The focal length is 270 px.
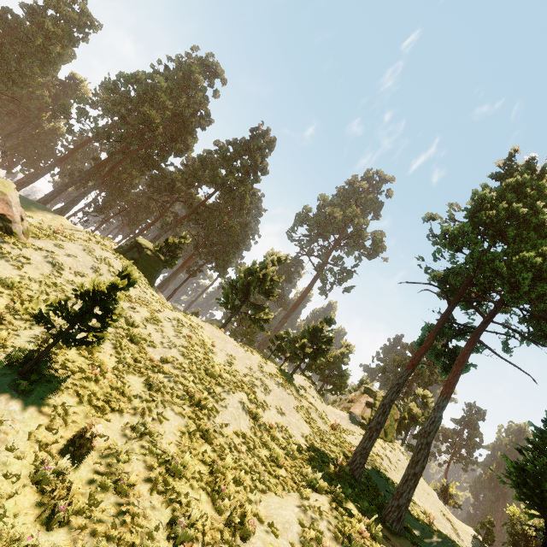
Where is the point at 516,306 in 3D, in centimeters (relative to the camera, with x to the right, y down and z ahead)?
(1470, 199, 1653)

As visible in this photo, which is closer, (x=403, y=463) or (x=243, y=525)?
(x=243, y=525)

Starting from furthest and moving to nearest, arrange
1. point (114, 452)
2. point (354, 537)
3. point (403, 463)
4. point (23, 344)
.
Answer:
1. point (403, 463)
2. point (23, 344)
3. point (354, 537)
4. point (114, 452)

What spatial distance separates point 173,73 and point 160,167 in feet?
62.8

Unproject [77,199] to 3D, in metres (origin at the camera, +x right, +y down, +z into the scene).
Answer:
(-27.70, -10.44, 38.62)

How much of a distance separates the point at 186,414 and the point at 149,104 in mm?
48903

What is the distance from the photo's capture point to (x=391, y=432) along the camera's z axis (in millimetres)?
24406

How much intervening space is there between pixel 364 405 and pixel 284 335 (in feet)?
33.3

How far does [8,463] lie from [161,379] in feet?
16.7

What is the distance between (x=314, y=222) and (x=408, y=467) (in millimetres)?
54681

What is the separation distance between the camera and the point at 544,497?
10.3 m

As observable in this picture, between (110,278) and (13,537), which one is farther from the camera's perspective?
(110,278)

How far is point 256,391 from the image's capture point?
1487 centimetres

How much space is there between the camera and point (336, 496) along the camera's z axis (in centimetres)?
948

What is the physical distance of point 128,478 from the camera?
620 centimetres

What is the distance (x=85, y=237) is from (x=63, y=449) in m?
22.2

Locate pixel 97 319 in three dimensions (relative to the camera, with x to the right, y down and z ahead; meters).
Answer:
(-4.89, 1.27, 7.62)

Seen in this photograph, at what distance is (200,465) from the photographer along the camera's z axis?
7852mm

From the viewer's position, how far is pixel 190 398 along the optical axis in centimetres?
1034

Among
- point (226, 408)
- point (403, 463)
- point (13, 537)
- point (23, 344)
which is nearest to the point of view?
point (13, 537)

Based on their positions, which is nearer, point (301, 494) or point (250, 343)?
point (301, 494)

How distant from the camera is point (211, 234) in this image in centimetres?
5200

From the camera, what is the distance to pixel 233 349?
1902 cm
